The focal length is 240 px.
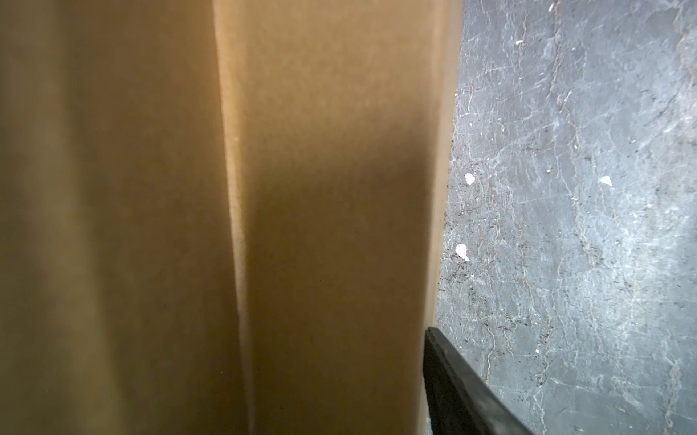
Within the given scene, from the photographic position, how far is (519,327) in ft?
0.575

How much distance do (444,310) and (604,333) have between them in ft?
0.309

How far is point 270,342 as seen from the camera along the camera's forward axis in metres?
0.071

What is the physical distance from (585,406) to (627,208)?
125 millimetres

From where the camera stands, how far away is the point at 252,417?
0.080m

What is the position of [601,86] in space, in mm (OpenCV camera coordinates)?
(145, -64, 139)

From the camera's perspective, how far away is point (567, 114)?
0.486 ft

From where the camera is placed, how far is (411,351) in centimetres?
7.5

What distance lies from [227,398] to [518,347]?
0.197 meters

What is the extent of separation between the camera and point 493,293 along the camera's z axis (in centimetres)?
18.1

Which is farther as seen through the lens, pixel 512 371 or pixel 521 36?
pixel 512 371

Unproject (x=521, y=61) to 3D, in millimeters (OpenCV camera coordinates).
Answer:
(111, -87, 156)

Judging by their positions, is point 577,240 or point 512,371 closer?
point 577,240

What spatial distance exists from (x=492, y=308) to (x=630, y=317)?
7.2cm

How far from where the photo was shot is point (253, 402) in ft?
0.261

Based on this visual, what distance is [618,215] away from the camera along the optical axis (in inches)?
5.62
